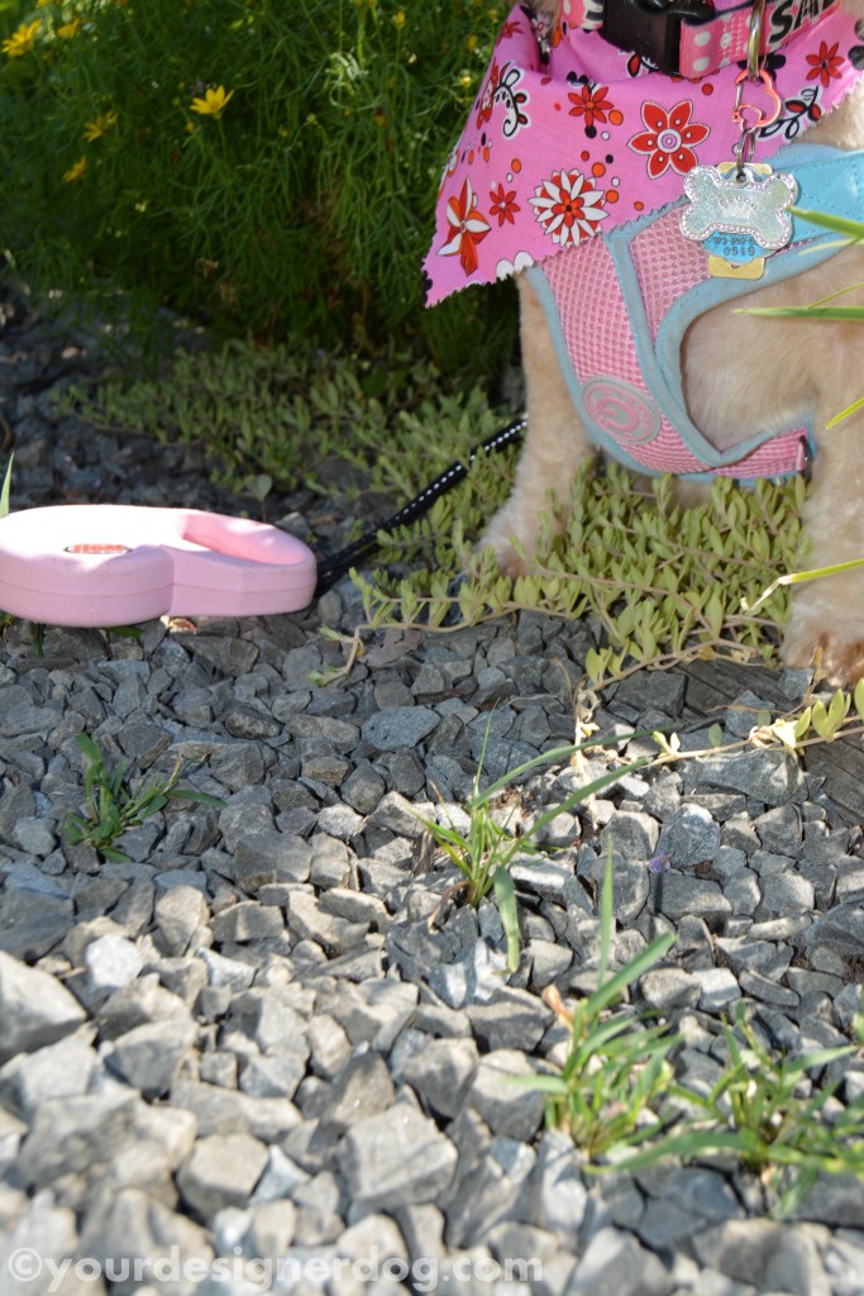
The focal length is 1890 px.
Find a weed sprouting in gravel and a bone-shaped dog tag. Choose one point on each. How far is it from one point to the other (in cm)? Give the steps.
Weed sprouting in gravel: pixel (122, 801), depth: about 71.5 cm
Bone-shaped dog tag: pixel (739, 215), depth: about 71.2 cm
Offset across the image: about 32.2 cm
Depth offset = 71.5 - 71.2 = 0.3 cm
Distance = sqrt(offset across the image^2 + depth offset^2) = sqrt(32.2^2 + 0.3^2) = 32.2 cm
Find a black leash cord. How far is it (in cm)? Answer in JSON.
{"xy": [414, 508], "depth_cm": 89.2}
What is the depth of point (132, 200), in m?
1.01
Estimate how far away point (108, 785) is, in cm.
71.8
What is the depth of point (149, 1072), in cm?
60.4
